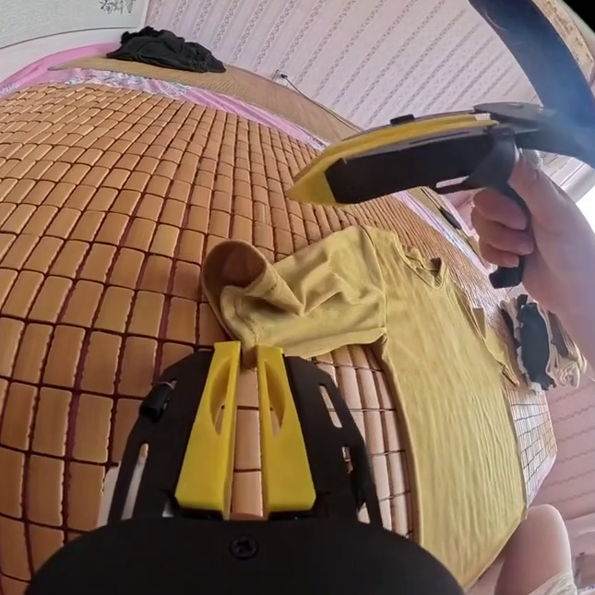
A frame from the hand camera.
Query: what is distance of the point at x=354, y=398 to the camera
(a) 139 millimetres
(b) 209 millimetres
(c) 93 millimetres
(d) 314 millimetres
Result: (b)
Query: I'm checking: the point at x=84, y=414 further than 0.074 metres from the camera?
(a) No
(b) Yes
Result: (b)
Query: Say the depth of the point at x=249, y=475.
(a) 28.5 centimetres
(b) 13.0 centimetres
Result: (b)
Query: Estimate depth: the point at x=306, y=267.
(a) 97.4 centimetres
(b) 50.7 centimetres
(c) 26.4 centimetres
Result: (c)
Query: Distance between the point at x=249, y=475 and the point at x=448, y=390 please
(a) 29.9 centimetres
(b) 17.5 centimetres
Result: (a)
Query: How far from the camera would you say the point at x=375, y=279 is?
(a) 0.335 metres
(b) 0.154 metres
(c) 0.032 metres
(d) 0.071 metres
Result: (a)
